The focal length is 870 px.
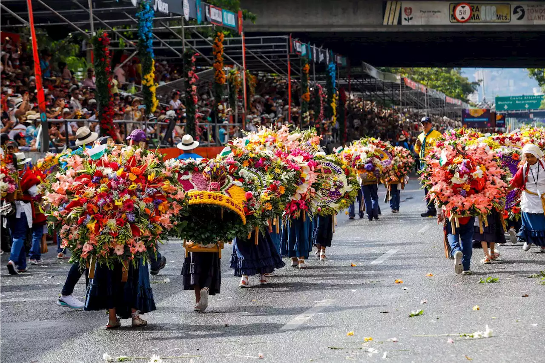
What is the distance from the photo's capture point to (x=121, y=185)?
336 inches

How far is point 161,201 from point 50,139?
12136 millimetres

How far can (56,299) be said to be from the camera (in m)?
11.2

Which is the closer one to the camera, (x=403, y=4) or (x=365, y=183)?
(x=365, y=183)

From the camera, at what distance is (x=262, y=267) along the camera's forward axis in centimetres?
1144

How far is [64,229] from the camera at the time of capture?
28.2ft

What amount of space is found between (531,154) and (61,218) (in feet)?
24.9

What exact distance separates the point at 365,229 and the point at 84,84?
9.92m

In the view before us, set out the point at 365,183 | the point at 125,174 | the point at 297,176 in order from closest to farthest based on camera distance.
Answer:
the point at 125,174 < the point at 297,176 < the point at 365,183

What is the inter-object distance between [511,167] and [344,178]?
2.91 metres

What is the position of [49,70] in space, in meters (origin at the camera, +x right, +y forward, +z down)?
(-6.29, 24.62, -3.12)

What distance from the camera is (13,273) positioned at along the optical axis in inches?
540

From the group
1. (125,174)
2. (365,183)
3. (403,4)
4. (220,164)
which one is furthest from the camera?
(403,4)

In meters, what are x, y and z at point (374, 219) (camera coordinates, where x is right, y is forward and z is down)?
(2.53, 21.61, 0.94)

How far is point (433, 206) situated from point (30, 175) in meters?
10.3

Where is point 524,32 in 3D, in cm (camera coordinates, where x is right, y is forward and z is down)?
(1115, 3872, -661)

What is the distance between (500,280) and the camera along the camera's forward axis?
11.1 meters

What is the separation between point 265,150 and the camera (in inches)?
487

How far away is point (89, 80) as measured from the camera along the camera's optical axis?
2492 cm

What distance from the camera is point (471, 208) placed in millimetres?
11945

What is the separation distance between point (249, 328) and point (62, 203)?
2.22 meters

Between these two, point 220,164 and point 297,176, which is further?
point 297,176

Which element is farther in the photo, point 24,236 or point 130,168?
point 24,236
